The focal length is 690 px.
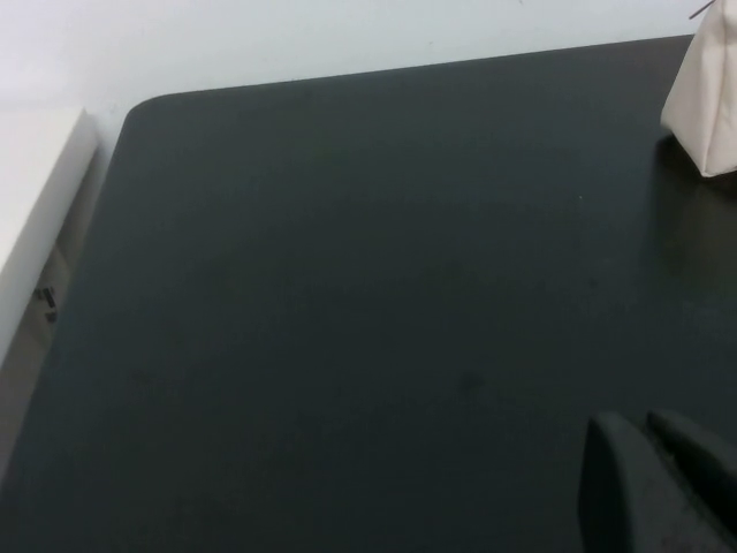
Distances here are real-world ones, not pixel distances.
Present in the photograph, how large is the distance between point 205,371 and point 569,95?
0.338m

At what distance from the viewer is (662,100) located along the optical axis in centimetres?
49.2

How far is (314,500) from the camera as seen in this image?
0.924ft

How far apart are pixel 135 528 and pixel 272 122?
1.084 feet

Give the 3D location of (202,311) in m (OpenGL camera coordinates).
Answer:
(-0.087, -0.014, -0.373)

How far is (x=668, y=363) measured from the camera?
317 mm

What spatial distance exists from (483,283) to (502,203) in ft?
0.244

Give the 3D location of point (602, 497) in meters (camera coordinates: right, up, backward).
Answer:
(0.034, -0.031, -0.101)

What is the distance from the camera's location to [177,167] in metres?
0.490

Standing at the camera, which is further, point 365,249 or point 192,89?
point 192,89

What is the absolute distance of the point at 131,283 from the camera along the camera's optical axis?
396mm

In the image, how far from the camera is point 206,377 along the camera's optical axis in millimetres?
337

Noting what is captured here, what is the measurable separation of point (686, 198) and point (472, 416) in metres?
0.202

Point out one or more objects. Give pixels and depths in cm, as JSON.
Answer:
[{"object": "white ledge", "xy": [35, 196], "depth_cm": 48.2}]

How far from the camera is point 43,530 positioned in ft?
0.931

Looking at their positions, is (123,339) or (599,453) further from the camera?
(123,339)

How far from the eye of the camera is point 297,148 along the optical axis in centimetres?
49.4
